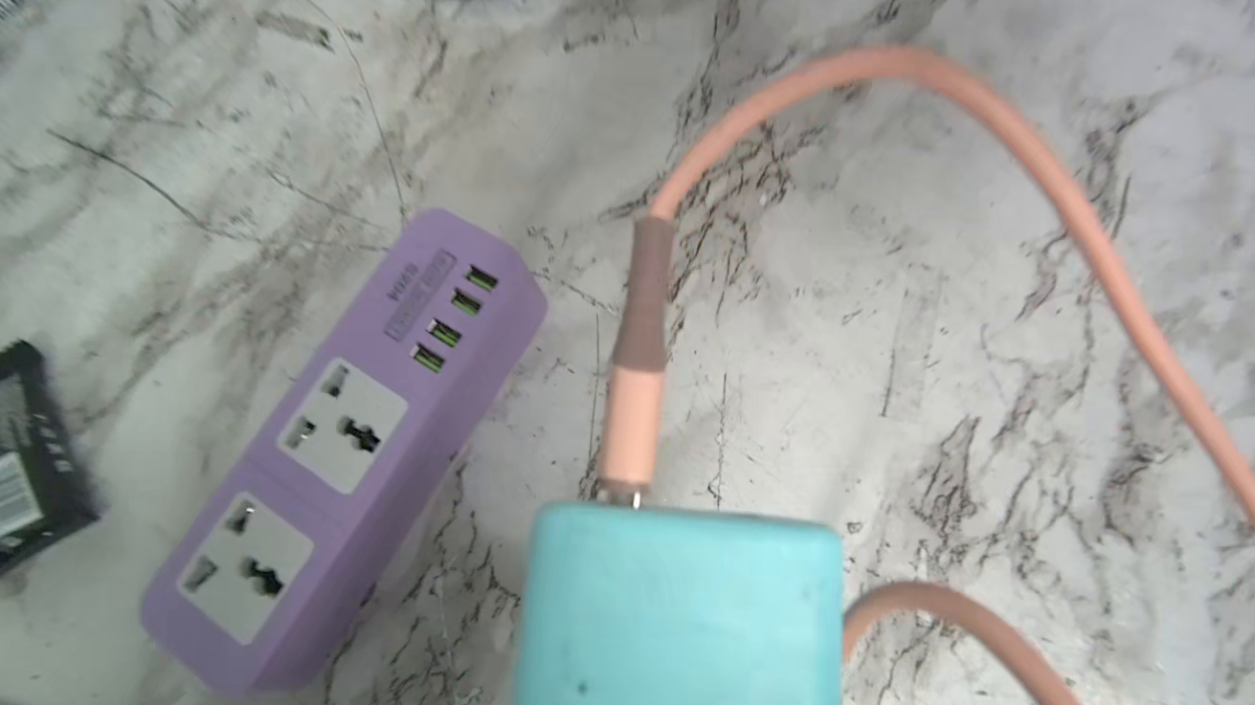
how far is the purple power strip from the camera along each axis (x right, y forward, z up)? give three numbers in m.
(-0.095, 0.202, -0.019)
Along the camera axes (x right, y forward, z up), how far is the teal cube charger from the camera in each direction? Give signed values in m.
(0.004, 0.074, -0.030)
